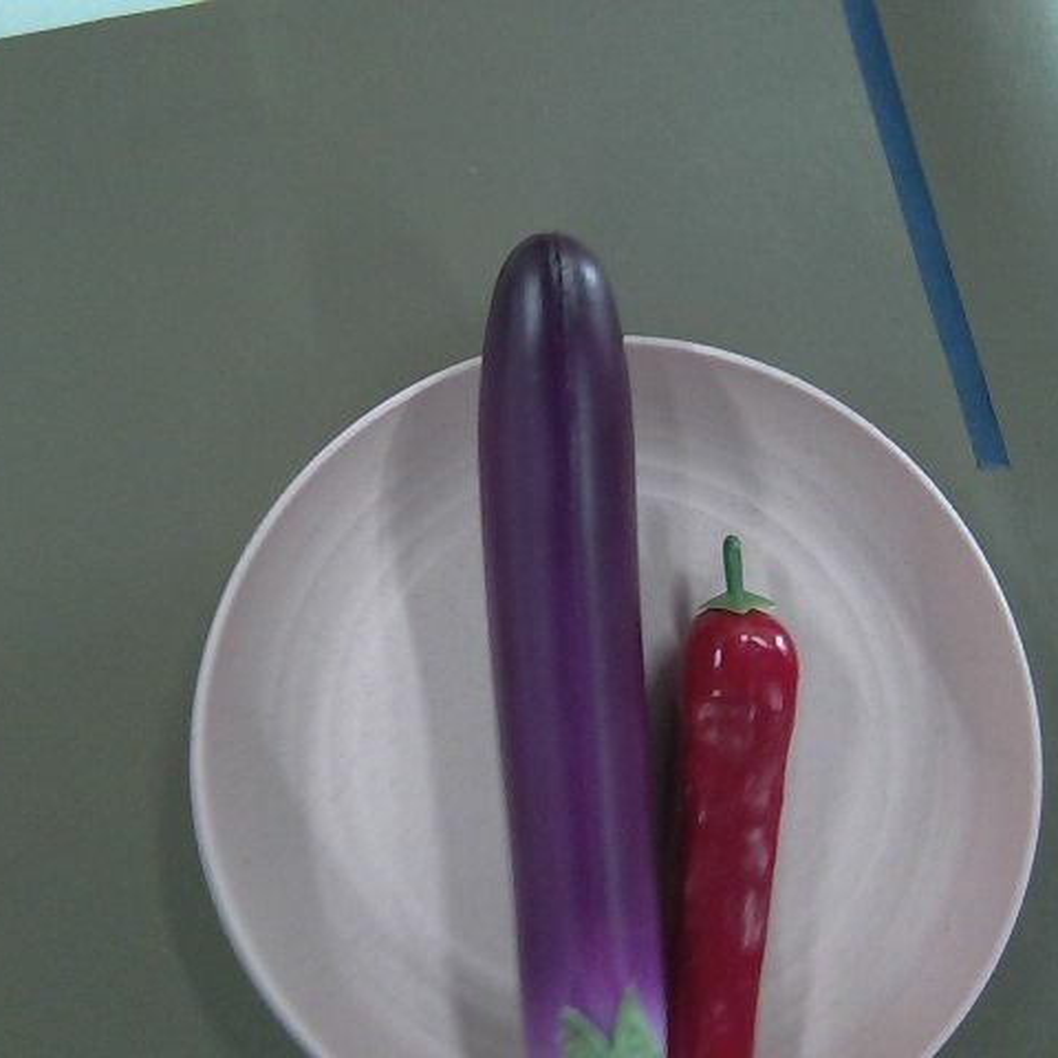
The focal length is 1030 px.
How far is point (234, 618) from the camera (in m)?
0.266
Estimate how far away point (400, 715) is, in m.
0.292
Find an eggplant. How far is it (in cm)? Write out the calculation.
Location: (556, 386)
Opposite edges: (491, 652), (639, 643)
Apparent size = sqrt((639 - 491)^2 + (652 - 643)^2) = 148 px
True size ≈ 3.7 cm
Depth = focal length * true size / apparent size = 1030 * 3.7 / 148 = 25.8 cm
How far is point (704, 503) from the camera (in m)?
0.306
